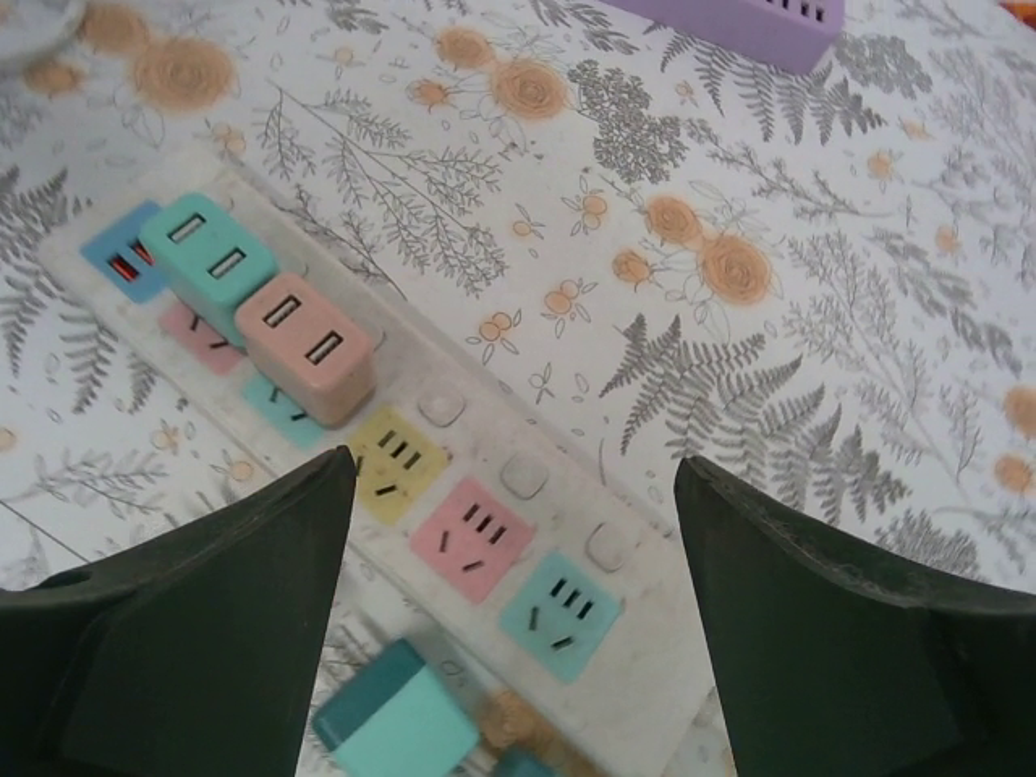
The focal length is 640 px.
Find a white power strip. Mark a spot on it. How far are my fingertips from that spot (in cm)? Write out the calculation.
Where the fingertips would meet: at (513, 468), depth ~ 14.9 cm
White power strip: at (624, 695), depth ~ 22.4 cm
Ahead = object depth - fingertip depth = 22.4 - 14.9 = 7.5 cm
Right of the fingertips ~ 3.8 cm
Down from the fingertips ~ 9.0 cm
Total distance = sqrt(ahead**2 + right**2 + down**2) = sqrt(7.5**2 + 3.8**2 + 9.0**2) = 12.3 cm
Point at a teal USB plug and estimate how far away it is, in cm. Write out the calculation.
Position in the image: (214, 263)
Edge pixels: (155, 213), (249, 296)
Apparent size = sqrt((249 - 155)**2 + (296 - 213)**2) = 125 px
Actual size ~ 4.1 cm
Depth = focal length * actual size / apparent size = 640 * 4.1 / 125 = 21.0 cm
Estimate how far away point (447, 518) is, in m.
0.23
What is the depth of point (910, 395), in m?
0.33
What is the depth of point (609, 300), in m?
0.31
